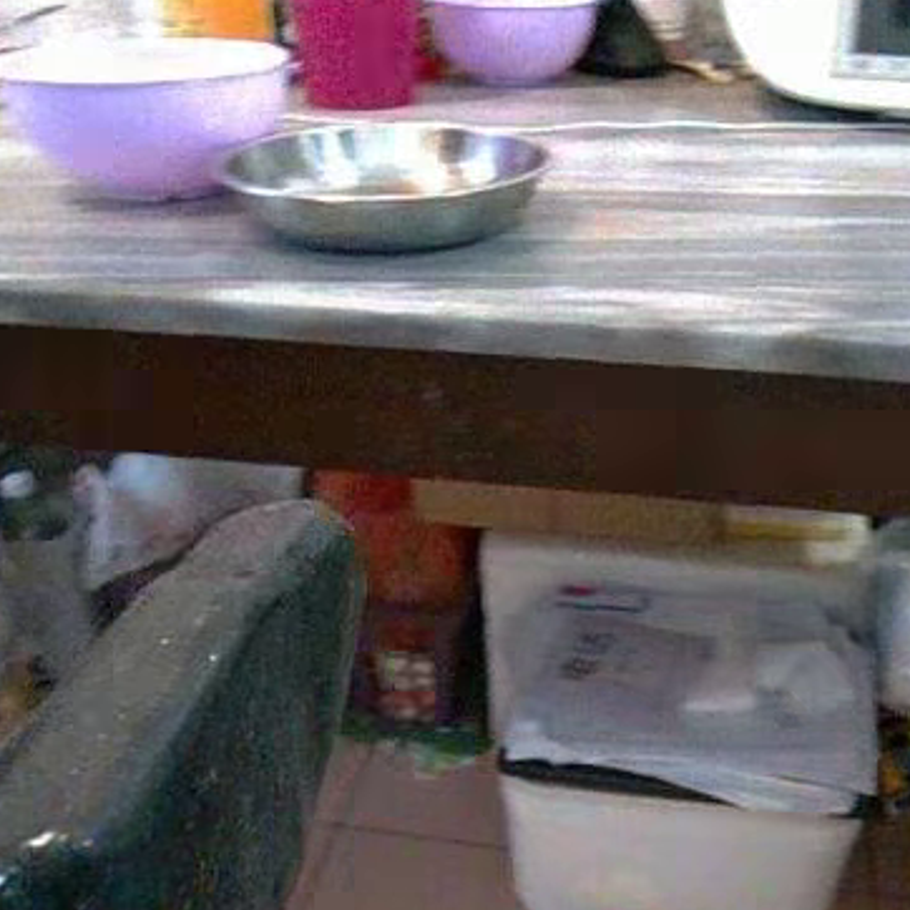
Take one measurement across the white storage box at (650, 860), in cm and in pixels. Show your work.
True span ≈ 28.5 cm
Edges: (512, 839), (834, 890)
Span in pixels = √((834 − 512)² + (890 − 839)²) = 326 px
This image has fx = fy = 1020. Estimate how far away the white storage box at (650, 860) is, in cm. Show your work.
Depth = focal length × true span ÷ span in pixels = 1020 × 28.5 ÷ 326 = 89.2 cm
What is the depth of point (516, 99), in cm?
77.5
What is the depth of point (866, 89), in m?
0.69
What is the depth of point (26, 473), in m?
1.07
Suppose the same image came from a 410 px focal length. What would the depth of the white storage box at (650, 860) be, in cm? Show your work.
Depth = focal length × true span ÷ span in pixels = 410 × 28.5 ÷ 326 = 35.8 cm
